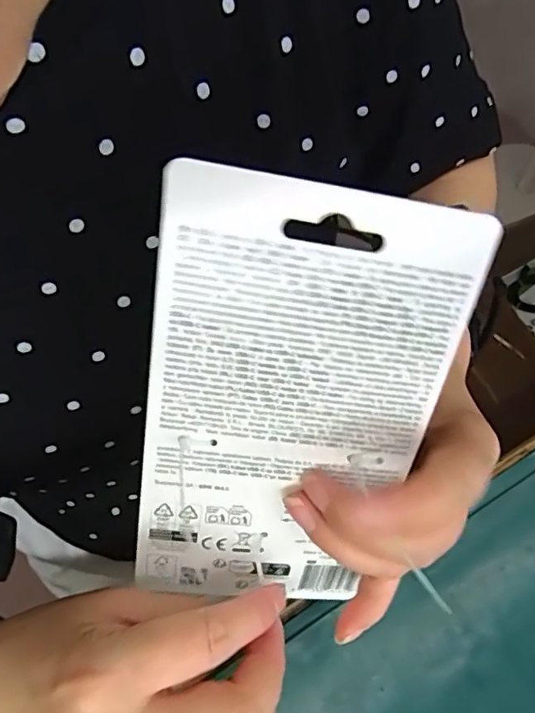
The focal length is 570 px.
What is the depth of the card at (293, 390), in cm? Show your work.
Edges: (316, 182), (316, 600)
Actual span ≈ 15.1 cm
Span in pixels = 600 - 182 = 418 px
Depth = focal length · actual span / span in pixels = 570 · 15.1 / 418 = 20.6 cm
